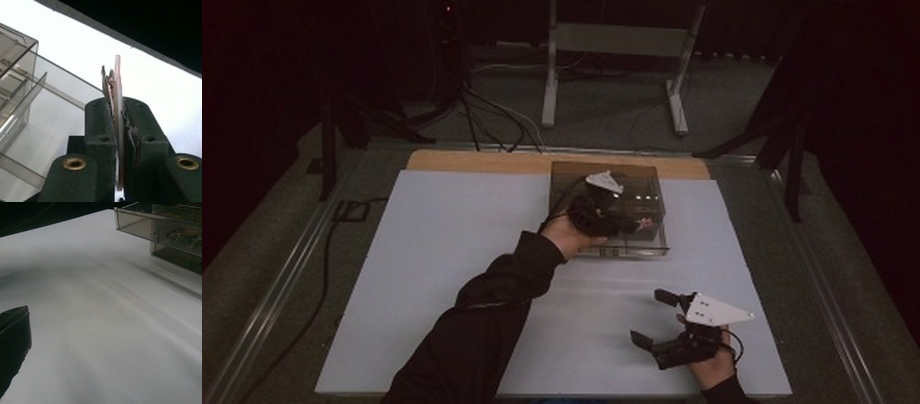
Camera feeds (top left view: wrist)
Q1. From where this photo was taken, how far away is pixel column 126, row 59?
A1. Around 37.1 centimeters

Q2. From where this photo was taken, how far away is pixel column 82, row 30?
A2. Around 38.3 centimeters

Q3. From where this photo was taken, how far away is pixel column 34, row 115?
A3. Around 27.4 centimeters

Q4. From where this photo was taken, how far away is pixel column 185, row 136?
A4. Around 31.4 centimeters

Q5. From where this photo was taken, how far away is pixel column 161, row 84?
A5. Around 35.9 centimeters

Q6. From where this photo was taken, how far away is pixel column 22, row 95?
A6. Around 19.4 centimeters

